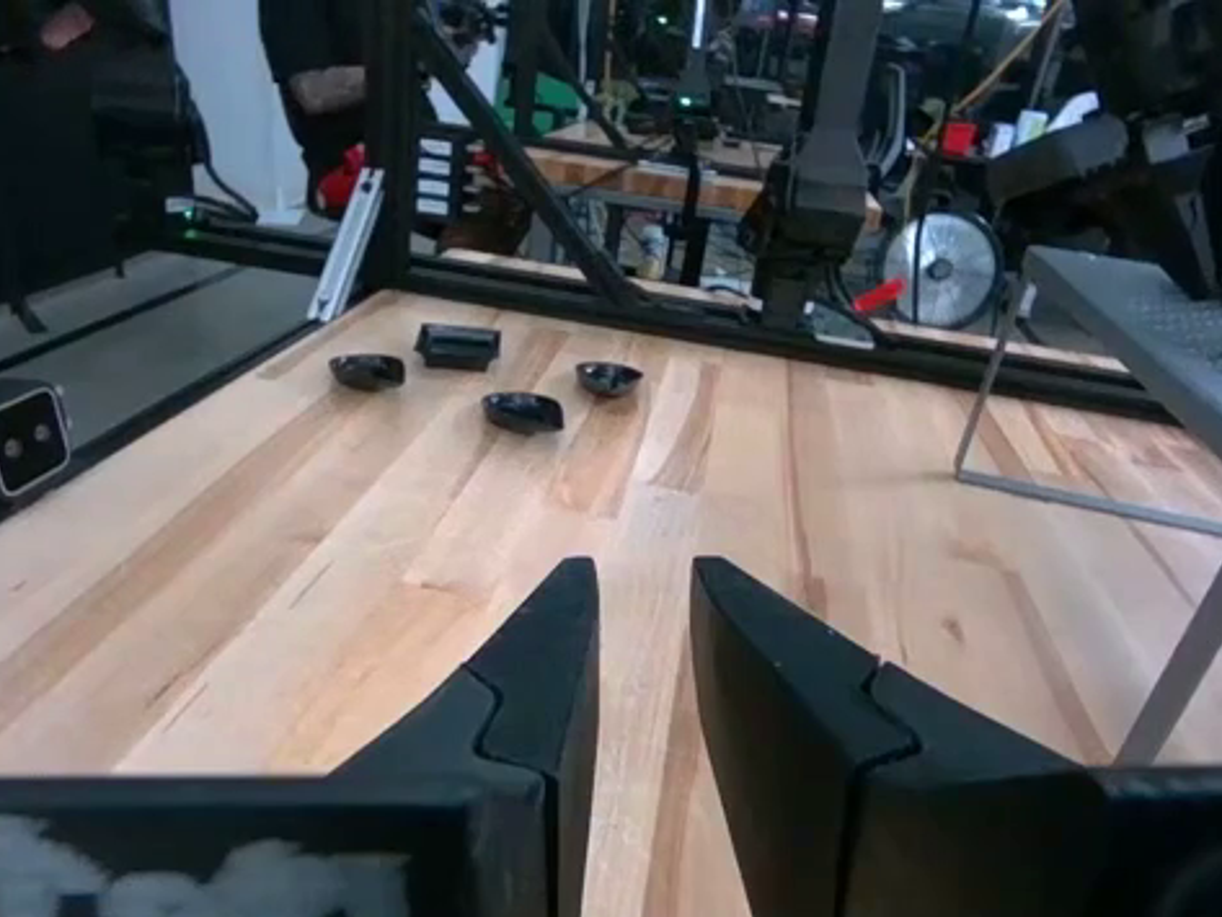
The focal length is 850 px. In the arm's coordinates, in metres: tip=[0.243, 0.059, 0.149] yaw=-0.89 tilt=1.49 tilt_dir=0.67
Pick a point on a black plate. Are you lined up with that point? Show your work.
Black plate: pixel (525, 414)
Where the gripper would land if lowered straight down: below the image
Error right in the image ≈ -0.035 m
Error up in the image ≈ 0.411 m
Image right, in the arm's axes = (cos(yaw), sin(yaw)) = (cos(-0.89), sin(-0.89)) = (0.629, -0.777)
Image up, in the arm's axes = (-sin(yaw), cos(yaw)) = (0.777, 0.629)
Move = error right * image right + error up * image up = -0.035 * (0.629, -0.777) + 0.411 * (0.777, 0.629) = (0.297, 0.286) m
New position = tip + move = (0.243, 0.059) + (0.297, 0.286) = (0.540, 0.345) m
Length of the move = sqrt(0.297^2 + 0.286^2) = 0.412 m
Lined up (within 0.02 m)? 0.412 >= 0.02, so no
